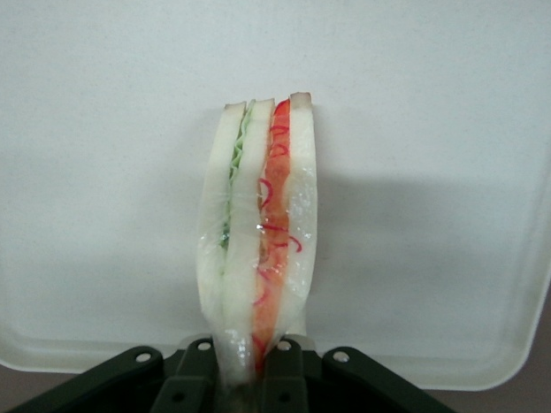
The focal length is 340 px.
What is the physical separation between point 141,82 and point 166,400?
172mm

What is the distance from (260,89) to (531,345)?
0.256 m

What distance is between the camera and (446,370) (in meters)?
0.244

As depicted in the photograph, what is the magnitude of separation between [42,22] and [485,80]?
250mm

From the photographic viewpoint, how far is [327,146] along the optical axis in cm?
20.6

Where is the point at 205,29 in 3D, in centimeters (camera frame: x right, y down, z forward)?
(-3.9, -9.8, 19.0)

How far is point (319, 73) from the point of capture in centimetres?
19.5

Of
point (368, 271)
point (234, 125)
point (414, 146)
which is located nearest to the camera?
point (234, 125)

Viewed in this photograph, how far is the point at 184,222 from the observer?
22.0 centimetres

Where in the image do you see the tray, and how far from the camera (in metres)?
[437,126], 0.202 metres

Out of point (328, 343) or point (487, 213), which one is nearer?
point (487, 213)

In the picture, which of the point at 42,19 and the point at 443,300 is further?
the point at 443,300

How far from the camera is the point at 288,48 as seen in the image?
192 mm

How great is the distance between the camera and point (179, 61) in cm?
19.5

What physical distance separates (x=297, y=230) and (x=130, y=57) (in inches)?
5.61

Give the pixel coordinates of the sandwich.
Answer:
[260,248]

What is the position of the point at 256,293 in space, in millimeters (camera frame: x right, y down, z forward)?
(-7, 31, 124)

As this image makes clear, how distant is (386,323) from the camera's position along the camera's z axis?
236 mm

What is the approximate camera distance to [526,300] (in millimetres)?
229
